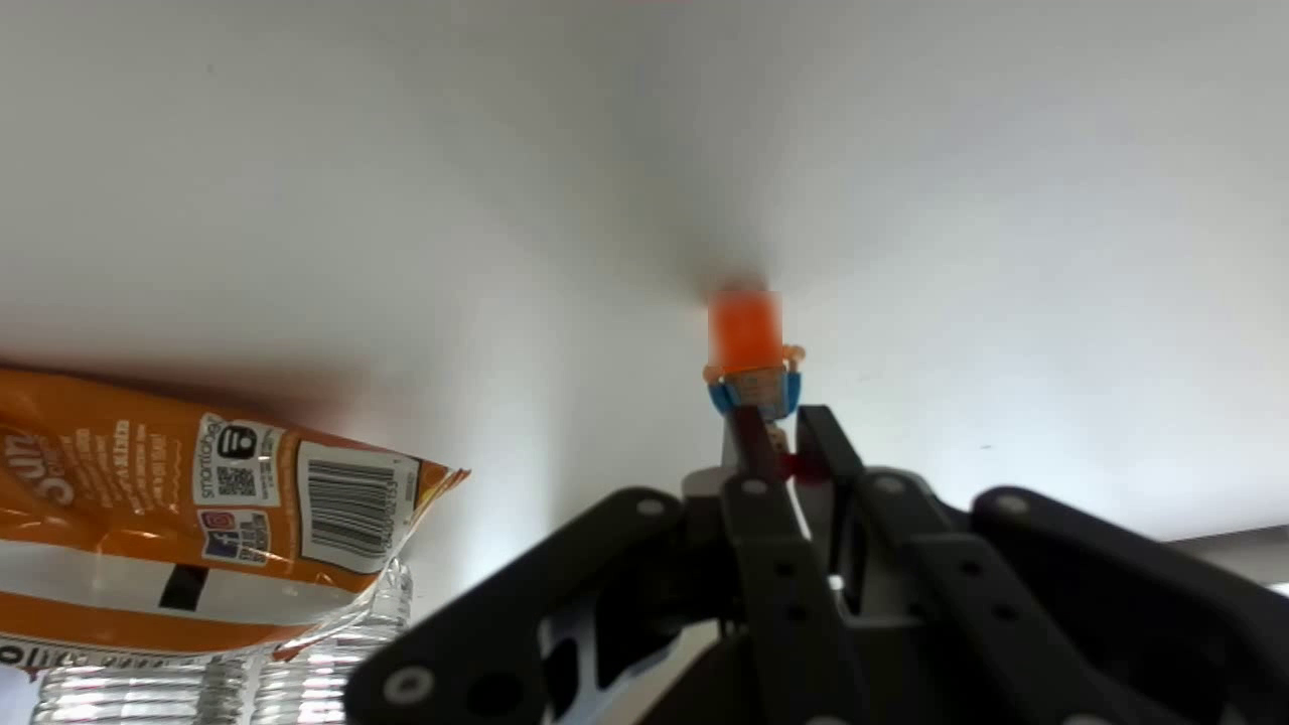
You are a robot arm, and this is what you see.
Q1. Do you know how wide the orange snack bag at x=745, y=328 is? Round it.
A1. About 2 cm.

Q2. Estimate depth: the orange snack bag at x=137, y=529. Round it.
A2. About 21 cm.

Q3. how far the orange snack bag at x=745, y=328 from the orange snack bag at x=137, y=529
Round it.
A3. About 18 cm.

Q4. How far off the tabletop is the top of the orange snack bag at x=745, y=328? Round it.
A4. About 2 cm.

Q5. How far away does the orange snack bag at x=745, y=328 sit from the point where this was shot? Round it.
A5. About 18 cm.

